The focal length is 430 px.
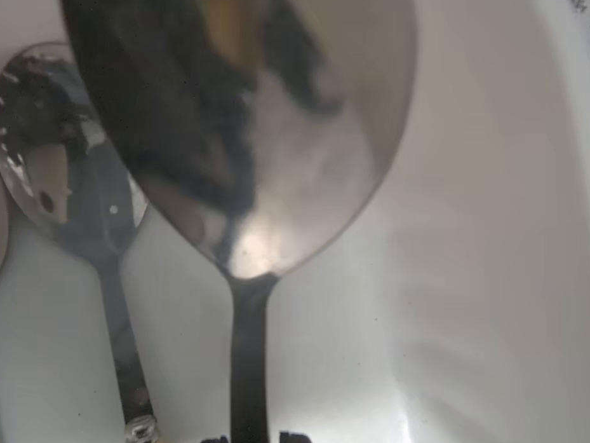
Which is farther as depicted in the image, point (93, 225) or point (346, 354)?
point (346, 354)

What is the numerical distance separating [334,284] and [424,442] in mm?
52

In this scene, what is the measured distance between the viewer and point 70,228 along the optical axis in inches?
3.74

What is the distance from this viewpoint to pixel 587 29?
149mm

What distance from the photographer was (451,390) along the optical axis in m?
0.14

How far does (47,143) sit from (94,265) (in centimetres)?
3.4

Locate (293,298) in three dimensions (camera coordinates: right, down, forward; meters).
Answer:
(-0.001, 0.020, 0.123)

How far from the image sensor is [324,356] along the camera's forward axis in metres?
0.13

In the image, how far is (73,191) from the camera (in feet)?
0.30

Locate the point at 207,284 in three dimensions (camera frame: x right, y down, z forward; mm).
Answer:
(-25, 16, 117)

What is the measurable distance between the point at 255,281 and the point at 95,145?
0.05 metres

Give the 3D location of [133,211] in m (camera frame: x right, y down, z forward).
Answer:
(-0.039, -0.002, 0.098)

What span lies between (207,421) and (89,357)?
36mm

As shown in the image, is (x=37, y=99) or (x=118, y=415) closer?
(x=37, y=99)

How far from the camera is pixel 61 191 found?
9.2cm

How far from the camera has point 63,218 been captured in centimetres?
9.4

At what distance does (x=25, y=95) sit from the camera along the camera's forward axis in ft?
0.29

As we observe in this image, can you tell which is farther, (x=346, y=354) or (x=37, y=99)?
(x=346, y=354)

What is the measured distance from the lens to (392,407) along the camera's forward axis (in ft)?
0.43

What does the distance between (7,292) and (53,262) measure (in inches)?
0.52

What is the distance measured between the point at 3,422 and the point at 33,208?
0.183ft
